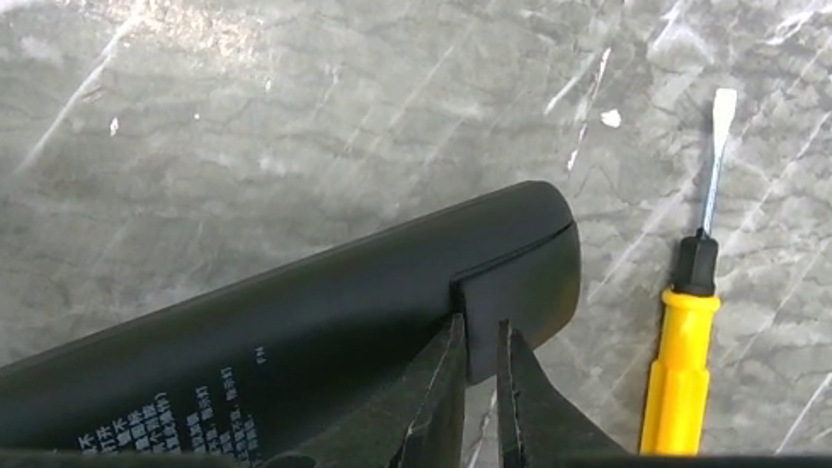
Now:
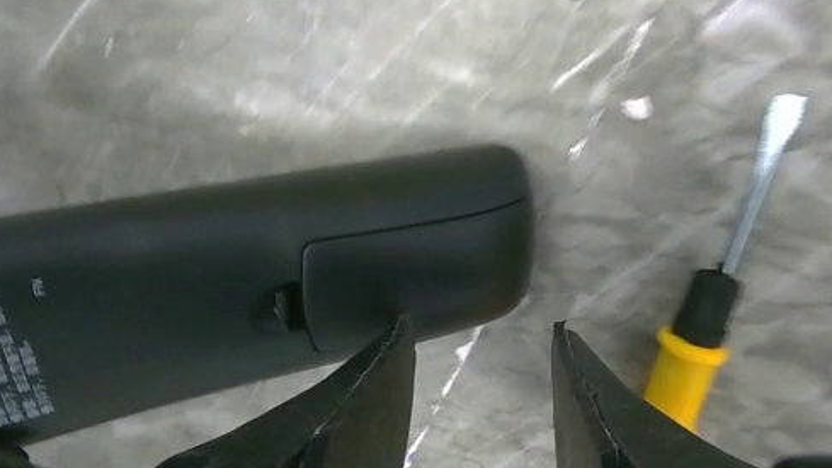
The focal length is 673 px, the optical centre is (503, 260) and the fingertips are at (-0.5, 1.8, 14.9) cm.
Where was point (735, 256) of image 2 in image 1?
[708, 222]
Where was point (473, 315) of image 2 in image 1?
[559, 322]
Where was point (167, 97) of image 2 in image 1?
[185, 171]
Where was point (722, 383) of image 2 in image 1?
[713, 328]
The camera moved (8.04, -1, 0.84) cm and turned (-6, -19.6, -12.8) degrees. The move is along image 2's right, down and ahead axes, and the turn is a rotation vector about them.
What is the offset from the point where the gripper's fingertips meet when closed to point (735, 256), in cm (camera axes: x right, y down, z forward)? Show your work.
In image 1: (708, 222)
Lens distortion: small
Without the rotation = (708, 222) rotated by (6, 19.6, 12.8) degrees = (1016, 222)
Disparity in x = 1016 - 735 = 281 px
Pixels from centre = 1016 - 503 = 513 px
Depth = (focal length × move right - pixels from centre × move ahead) / disparity = (673 × 8.04 - 513 × 0.84) / 281 = (5410.92 - 430.92) / 281 = 4980 / 281 = 17.7 cm
Right of the camera = (x - centre x) × depth / focal length = (735 - 503) × 17.7 / 673 = 6.1 cm
Down from the camera = (y - centre y) × depth / focal length = (256 - 260) × 17.7 / 673 = -0.1 cm
From the fingertips = (right, down, depth) - fingertips = (6.1, -0.1, 17.7) - (-0.5, 1.8, 14.9) = (6.6, -1.9, 2.8) cm
If I closed now, would that point be between the fingertips? no
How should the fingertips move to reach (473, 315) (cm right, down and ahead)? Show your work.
In image 1: (559, 322)
Lens distortion: small
Without the rotation = (559, 322) rotated by (6, 19.6, 12.8) degrees = (796, 293)
Disparity in x = 796 - 473 = 323 px
Pixels from centre = 796 - 503 = 293 px
Depth = (focal length × move right - pixels from centre × move ahead) / disparity = (673 × 8.04 - 293 × 0.84) / 323 = (5410.92 - 246.12) / 323 = 5164.8 / 323 = 16.0 cm
Right of the camera = (x - centre x) × depth / focal length = (473 - 503) × 16.0 / 673 = -0.7 cm
Down from the camera = (y - centre y) × depth / focal length = (315 - 260) × 16.0 / 673 = 1.3 cm
From the fingertips = (right, down, depth) - fingertips = (-0.7, 1.3, 16.0) - (-0.5, 1.8, 14.9) = (-0.2, -0.5, 1.1) cm
If I closed now, would that point be between the fingertips? maybe
